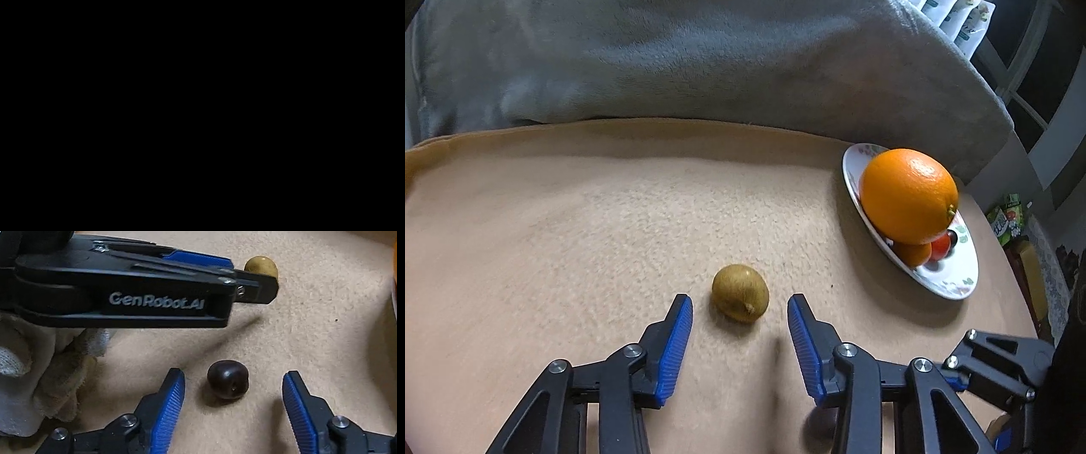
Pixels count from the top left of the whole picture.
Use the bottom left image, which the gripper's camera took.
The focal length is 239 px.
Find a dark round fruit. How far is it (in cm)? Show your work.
Pixel: (228, 379)
Endpoints: (207, 380), (248, 380)
Size in pixels = 248 − 207 = 41 px
Real size ≈ 2.3 cm
Distance from the camera = focal length × real size / size in pixels = 239 × 2.3 / 41 = 13.4 cm
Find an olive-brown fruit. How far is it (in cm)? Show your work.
Pixel: (262, 265)
Endpoints: (246, 261), (278, 270)
Size in pixels = √((278 − 246)² + (270 − 261)²) = 33 px
Real size ≈ 2.4 cm
Distance from the camera = focal length × real size / size in pixels = 239 × 2.4 / 33 = 17.4 cm
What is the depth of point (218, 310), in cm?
9.1
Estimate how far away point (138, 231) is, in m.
0.28
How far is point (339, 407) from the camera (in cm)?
11.9
